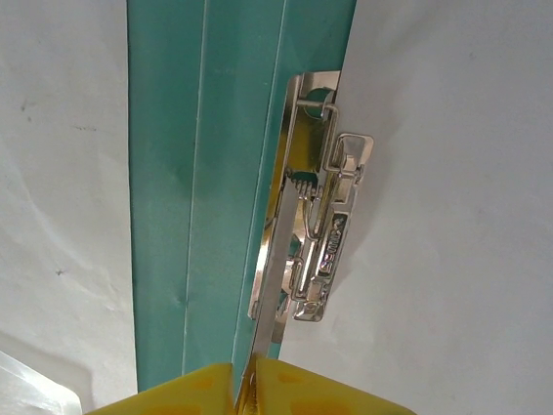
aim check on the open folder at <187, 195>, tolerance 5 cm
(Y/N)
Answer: Y
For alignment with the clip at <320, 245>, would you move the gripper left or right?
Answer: right
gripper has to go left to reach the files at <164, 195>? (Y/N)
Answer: Y
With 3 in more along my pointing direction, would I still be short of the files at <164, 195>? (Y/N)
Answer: N
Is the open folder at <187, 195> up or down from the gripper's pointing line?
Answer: up
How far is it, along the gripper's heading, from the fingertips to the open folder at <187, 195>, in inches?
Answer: approximately 1.9 in
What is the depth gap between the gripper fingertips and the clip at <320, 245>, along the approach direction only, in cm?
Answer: approximately 4.3 cm
